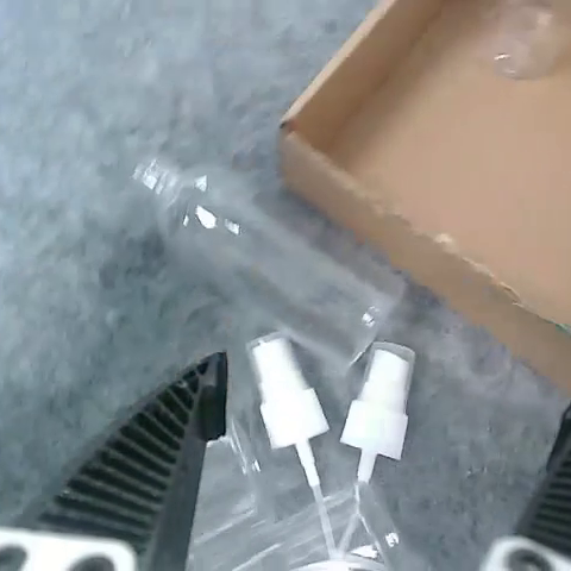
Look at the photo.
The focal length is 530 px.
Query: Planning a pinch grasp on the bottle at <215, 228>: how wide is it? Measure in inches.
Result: Approximately 1.6 inches.
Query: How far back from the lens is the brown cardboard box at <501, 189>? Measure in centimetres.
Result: Approximately 24.2 centimetres.
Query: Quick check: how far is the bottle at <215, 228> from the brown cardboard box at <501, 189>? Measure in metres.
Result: Approximately 0.130 metres.
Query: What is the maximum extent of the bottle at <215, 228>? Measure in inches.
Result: Approximately 5.2 inches.
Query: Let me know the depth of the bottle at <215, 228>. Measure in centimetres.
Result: Approximately 23.7 centimetres.
